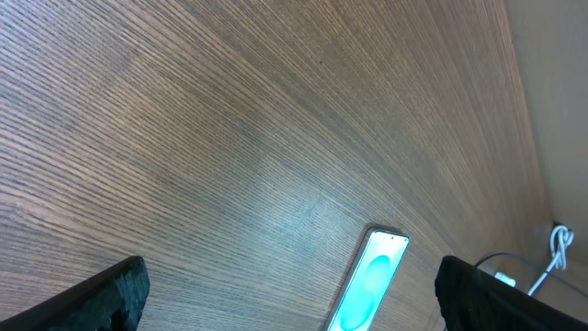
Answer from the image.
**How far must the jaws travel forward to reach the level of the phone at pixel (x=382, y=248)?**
17.0 centimeters.

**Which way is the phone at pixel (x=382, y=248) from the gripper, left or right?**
Right.

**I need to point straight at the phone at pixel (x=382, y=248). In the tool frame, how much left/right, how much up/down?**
9.2 centimeters to the right, 14.1 centimeters down.

